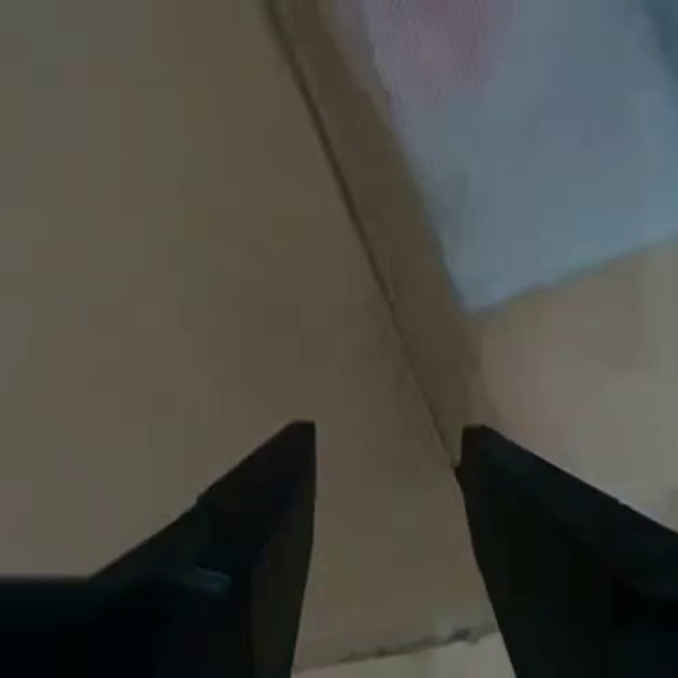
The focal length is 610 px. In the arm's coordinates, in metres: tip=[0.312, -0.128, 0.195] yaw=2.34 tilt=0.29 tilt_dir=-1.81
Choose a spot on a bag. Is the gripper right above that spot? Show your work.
Bag: pixel (554, 130)
Going straight down, the gripper lands at: (419, 340)
Error right in the image ≈ 0.060 m
Error up in the image ≈ 0.096 m
Image right, in the arm's axes = (cos(yaw), sin(yaw)) = (cos(2.34), sin(2.34)) = (-0.696, 0.718)
Image up, in the arm's axes = (-sin(yaw), cos(yaw)) = (-0.718, -0.696)
Move = error right × image right + error up × image up = 0.060 × (-0.696, 0.718) + 0.096 × (-0.718, -0.696) = (-0.111, -0.024) m
Goal = tip + move = (0.312, -0.128) + (-0.111, -0.024) = (0.201, -0.152) m
Distance to move = √((-0.111)² + (-0.024)²) = 0.114 m
Lined up (within 0.02 m)? 0.114 ≥ 0.02, so no
